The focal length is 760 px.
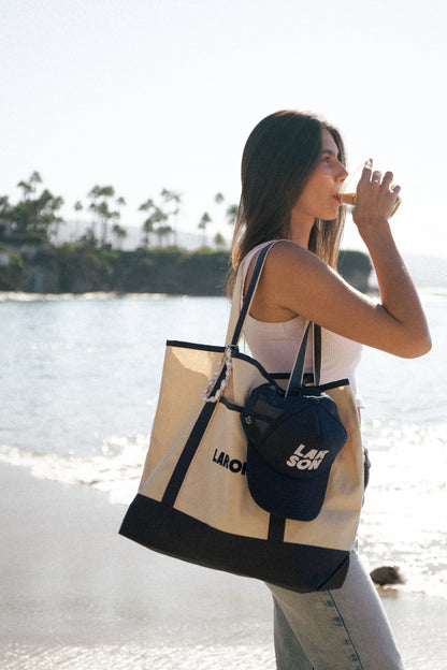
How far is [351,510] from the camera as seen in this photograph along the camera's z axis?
144cm

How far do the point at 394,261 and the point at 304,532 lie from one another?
1.80 feet

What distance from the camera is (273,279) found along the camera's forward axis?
4.91ft

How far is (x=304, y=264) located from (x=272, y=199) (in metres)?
0.25

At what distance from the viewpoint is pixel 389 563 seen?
14.5 ft

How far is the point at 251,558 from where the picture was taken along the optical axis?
55.8 inches

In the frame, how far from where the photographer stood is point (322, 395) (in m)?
1.41

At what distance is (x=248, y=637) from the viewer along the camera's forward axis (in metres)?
3.20

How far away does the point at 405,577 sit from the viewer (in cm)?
410

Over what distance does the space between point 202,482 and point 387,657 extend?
497 mm

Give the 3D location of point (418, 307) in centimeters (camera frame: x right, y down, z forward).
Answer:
(38, -5, 148)

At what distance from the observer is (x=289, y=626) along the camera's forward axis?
5.80ft

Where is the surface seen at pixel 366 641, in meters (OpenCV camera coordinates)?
(0.28, 0.59, 1.48)

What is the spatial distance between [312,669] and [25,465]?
5.88 metres

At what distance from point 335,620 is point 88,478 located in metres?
5.49

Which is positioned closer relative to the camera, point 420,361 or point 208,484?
point 208,484

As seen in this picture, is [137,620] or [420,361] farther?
[420,361]

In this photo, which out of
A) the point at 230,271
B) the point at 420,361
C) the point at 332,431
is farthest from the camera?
the point at 420,361

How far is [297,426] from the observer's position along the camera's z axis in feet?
4.45

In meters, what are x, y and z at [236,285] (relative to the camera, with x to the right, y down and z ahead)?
(0.03, -0.10, 1.52)

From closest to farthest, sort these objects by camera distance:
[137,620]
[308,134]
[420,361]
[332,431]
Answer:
[332,431] → [308,134] → [137,620] → [420,361]

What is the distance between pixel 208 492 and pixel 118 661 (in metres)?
1.79

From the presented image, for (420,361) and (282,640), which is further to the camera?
(420,361)
